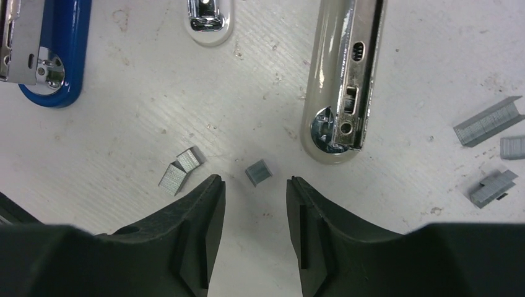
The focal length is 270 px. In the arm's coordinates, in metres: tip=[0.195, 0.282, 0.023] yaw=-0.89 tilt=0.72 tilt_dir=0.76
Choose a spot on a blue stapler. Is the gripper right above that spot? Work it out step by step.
Blue stapler: at (44, 25)
Where the gripper would land: (257, 172)
Gap right in the picture: about -0.113 m
Gap up in the picture: about 0.085 m
Picture right, in the arm's axes = (cos(yaw), sin(yaw)) = (cos(-0.89), sin(-0.89)) = (0.629, -0.777)
Picture up, in the arm's axes = (-sin(yaw), cos(yaw)) = (0.777, 0.629)
Move = gap right * picture right + gap up * picture up = -0.113 * (0.629, -0.777) + 0.085 * (0.777, 0.629) = (-0.005, 0.141) m
Goal = tip + move = (0.195, 0.282) + (-0.005, 0.141) = (0.190, 0.423) m
Distance to move = sqrt((-0.005)^2 + 0.141^2) = 0.141 m
Lined up (within 0.02 m)? 0.141 >= 0.02, so no
